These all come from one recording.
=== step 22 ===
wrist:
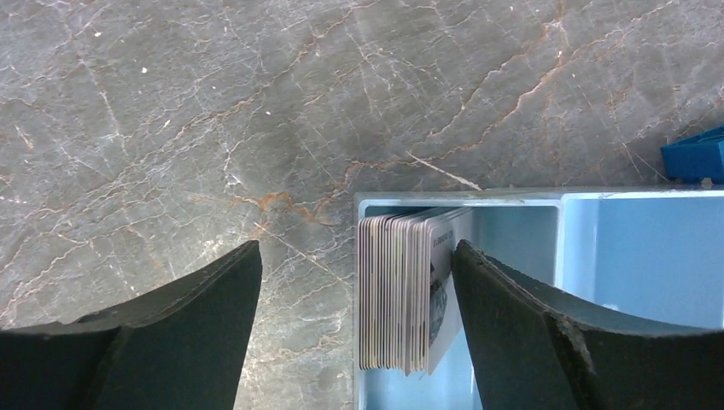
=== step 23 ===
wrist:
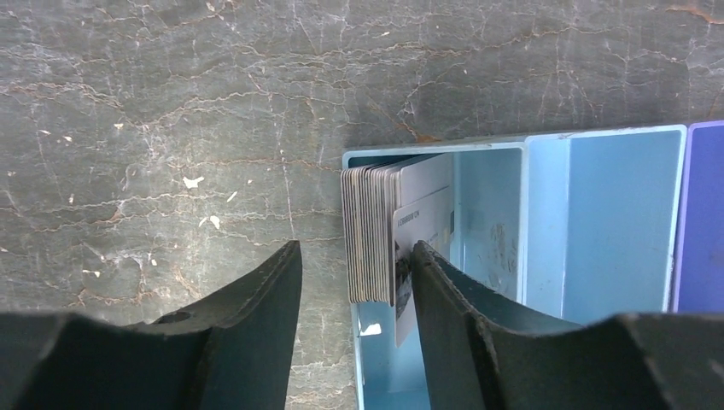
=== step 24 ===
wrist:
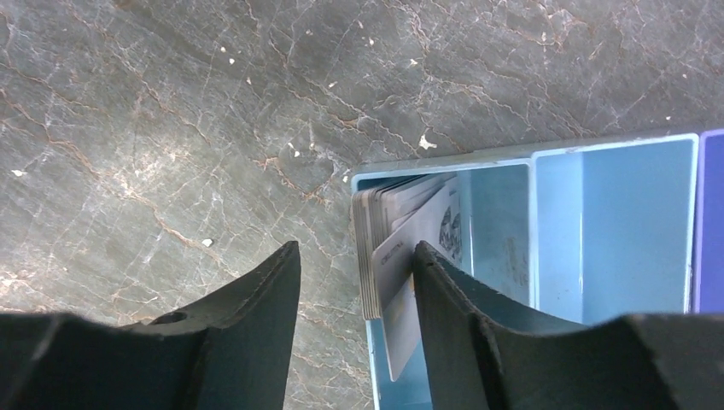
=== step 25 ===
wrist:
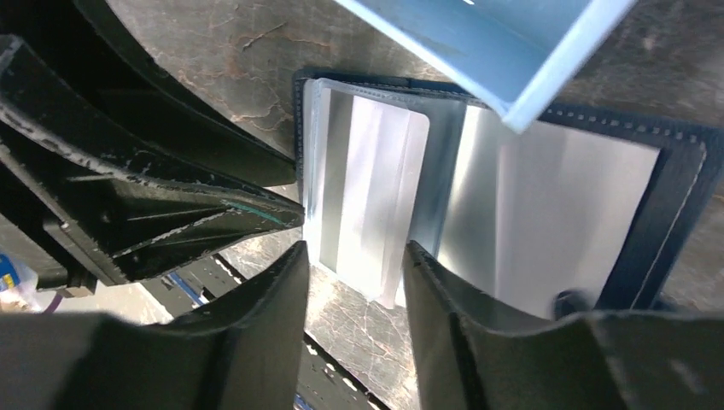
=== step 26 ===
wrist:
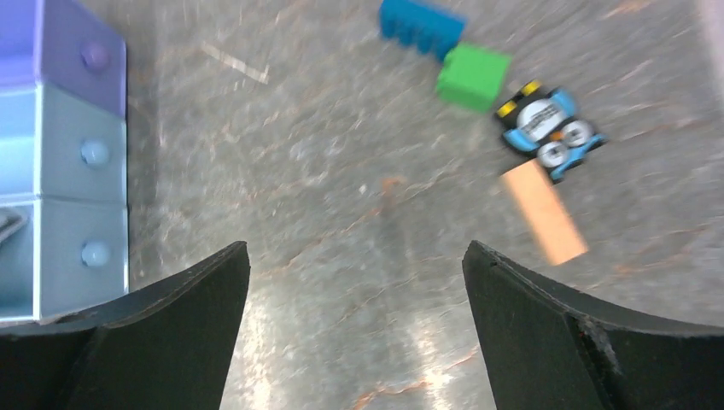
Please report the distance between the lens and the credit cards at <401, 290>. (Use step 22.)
5.1 inches, roughly.
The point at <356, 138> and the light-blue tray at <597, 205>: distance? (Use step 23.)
About 5.6 inches, straight-line.
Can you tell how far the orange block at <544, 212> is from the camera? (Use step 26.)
The orange block at <544, 212> sits about 10.7 inches away.
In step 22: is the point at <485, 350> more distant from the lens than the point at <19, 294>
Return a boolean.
False
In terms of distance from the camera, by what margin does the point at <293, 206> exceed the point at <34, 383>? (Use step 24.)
By about 7.3 inches.
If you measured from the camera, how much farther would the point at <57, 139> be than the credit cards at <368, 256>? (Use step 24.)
By about 2.3 inches.
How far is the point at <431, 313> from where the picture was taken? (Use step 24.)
Approximately 4.6 inches.
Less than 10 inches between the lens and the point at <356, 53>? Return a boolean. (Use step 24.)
True
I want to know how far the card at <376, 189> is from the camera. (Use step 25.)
The card at <376, 189> sits about 6.0 inches away.
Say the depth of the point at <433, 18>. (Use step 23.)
Maybe 8.0 inches.
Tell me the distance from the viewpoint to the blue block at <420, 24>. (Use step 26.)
Close to 10.8 inches.
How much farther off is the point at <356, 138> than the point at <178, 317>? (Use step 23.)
The gap is 5.4 inches.
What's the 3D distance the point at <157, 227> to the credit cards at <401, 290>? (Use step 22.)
approx 5.2 inches
